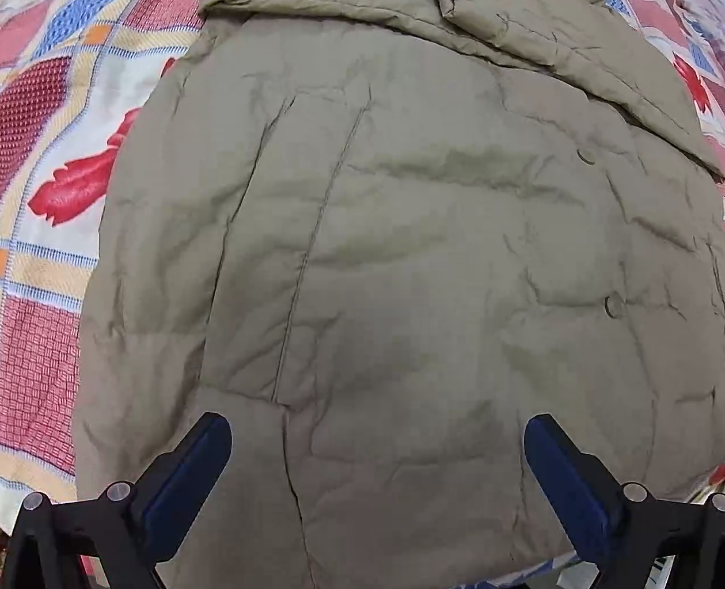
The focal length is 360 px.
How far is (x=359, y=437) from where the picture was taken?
0.14 m

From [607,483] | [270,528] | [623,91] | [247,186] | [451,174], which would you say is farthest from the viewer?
[623,91]

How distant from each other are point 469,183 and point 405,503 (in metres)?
0.16

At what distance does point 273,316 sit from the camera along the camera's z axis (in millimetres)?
145

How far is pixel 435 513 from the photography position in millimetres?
134

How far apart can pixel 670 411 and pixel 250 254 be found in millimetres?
282

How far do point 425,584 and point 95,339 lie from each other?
0.19 meters

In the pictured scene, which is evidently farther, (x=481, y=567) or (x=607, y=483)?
(x=481, y=567)

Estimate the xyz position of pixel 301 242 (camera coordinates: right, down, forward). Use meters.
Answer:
(-0.026, -0.022, 0.151)

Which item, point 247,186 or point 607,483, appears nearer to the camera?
point 607,483

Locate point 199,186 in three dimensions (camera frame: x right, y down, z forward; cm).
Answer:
(-7.5, -5.0, 14.6)

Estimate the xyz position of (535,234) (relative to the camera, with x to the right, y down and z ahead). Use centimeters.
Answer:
(9.3, -3.3, 17.4)

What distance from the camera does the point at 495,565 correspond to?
0.12m

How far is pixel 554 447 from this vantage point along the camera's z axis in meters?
0.08

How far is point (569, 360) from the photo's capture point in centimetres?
16.3

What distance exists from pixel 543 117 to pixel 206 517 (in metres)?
0.30

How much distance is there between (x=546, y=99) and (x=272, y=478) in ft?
0.93

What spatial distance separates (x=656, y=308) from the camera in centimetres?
18.2

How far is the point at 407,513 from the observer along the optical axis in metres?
0.13

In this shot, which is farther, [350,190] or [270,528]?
[350,190]

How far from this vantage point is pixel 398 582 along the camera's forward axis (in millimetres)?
120

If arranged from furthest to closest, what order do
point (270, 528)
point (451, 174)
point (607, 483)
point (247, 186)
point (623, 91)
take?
1. point (623, 91)
2. point (451, 174)
3. point (247, 186)
4. point (270, 528)
5. point (607, 483)

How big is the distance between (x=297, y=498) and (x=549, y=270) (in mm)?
167
